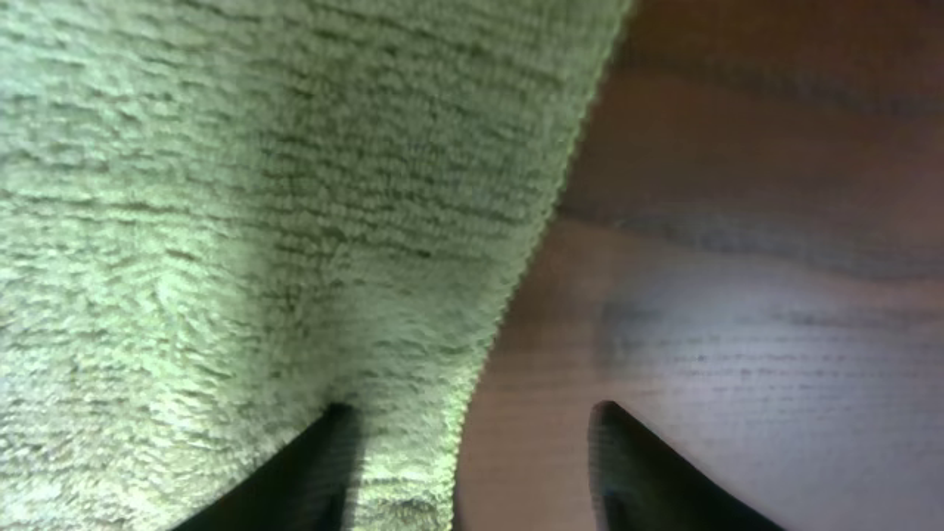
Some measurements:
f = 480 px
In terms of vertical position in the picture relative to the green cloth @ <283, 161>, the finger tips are further down.
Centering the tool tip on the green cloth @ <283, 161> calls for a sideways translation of 1.0 in left.
